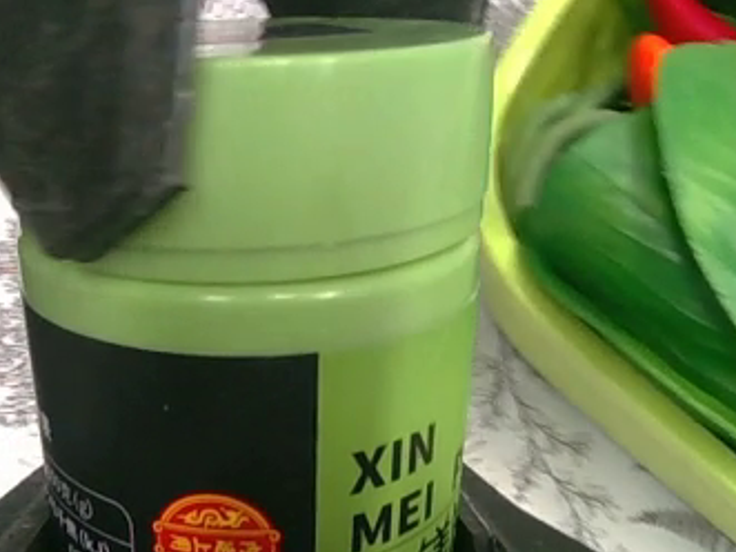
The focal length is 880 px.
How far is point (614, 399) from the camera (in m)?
0.230
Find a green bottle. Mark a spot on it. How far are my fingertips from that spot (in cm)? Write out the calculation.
Where the fingertips would meet: pixel (259, 456), depth ≈ 14.9 cm
Green bottle: pixel (254, 372), depth ≈ 7.9 cm
Ahead = object depth − fingertip depth = 7.9 − 14.9 = -7.0 cm
Right of the fingertips ≈ 0.0 cm
Down from the fingertips ≈ -1.7 cm
Total distance = √(ahead² + right² + down²) = √((-7.0)² + 0.0² + (-1.7)²) = 7.2 cm
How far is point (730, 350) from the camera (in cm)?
20.7
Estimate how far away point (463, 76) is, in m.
0.078
